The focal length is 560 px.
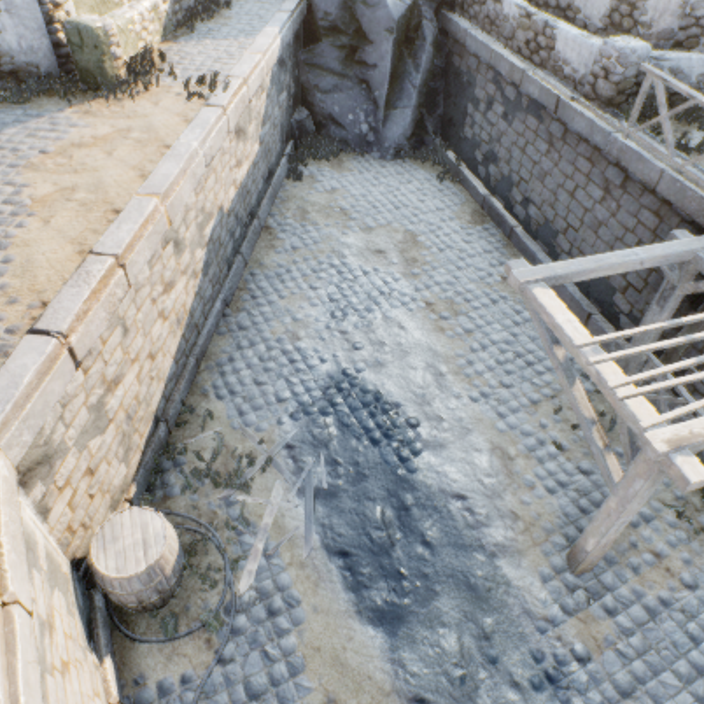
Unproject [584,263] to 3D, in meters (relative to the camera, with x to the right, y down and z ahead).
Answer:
(3.20, -1.23, 7.74)

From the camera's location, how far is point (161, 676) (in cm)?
685

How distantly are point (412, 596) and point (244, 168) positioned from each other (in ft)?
29.2

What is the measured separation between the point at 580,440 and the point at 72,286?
26.3ft

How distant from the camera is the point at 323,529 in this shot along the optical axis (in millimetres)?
8215

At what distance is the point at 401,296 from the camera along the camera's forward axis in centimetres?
1186

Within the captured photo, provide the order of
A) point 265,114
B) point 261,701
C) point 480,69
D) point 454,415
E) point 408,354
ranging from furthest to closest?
point 480,69, point 265,114, point 408,354, point 454,415, point 261,701

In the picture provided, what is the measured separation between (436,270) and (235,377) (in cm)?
519

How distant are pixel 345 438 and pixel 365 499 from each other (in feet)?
3.78

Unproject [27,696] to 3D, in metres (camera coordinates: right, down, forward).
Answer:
(-2.22, 2.34, 3.86)

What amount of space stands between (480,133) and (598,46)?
13.7ft

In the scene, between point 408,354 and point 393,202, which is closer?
point 408,354

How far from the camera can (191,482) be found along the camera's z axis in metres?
8.61

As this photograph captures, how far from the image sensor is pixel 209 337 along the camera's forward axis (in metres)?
10.6

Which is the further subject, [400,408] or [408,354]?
[408,354]

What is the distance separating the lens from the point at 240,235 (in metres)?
12.2

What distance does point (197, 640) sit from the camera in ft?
23.4

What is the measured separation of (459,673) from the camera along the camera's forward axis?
700cm

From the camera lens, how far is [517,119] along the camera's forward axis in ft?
42.5

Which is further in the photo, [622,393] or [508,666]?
[508,666]

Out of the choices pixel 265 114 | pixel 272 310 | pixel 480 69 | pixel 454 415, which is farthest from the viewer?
pixel 480 69

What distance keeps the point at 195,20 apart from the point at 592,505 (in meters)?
14.1

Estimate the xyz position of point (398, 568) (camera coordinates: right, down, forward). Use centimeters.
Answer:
(64, 300, 786)
